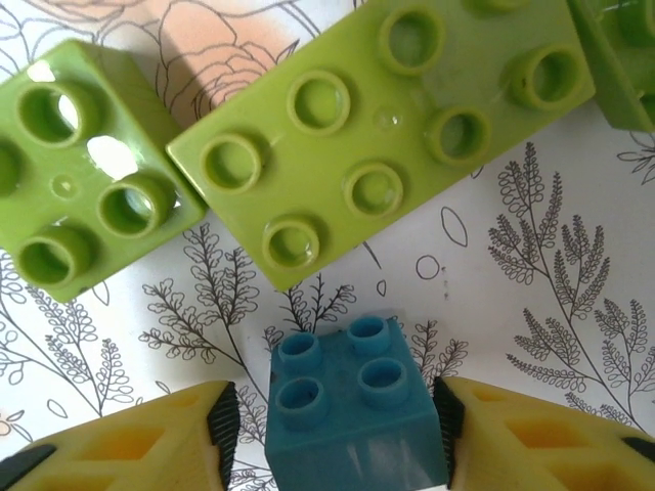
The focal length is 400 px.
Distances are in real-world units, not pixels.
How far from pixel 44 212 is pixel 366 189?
52 millimetres

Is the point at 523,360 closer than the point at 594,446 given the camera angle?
No

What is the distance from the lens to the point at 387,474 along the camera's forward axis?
0.237ft

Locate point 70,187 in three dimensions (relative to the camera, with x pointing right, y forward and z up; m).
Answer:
(-0.041, 0.062, 0.009)

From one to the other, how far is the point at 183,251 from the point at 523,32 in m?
0.076

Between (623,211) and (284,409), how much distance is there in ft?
0.295

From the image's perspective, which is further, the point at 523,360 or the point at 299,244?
the point at 523,360

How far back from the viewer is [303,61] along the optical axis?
5.9 cm

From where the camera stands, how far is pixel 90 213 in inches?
2.52

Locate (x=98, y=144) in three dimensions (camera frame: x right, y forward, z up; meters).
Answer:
(-0.035, 0.060, 0.015)

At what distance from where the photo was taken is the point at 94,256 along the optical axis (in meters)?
0.066

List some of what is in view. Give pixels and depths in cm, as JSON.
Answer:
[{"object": "small blue brick", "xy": [348, 420], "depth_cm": 7.2}]

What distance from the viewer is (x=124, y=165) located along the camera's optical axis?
6.2 cm

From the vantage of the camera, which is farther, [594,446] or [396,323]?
[396,323]

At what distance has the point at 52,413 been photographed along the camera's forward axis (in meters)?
0.100

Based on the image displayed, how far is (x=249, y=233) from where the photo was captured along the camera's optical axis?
0.067 m

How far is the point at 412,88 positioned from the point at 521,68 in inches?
0.66

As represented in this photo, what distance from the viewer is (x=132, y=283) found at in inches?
3.52
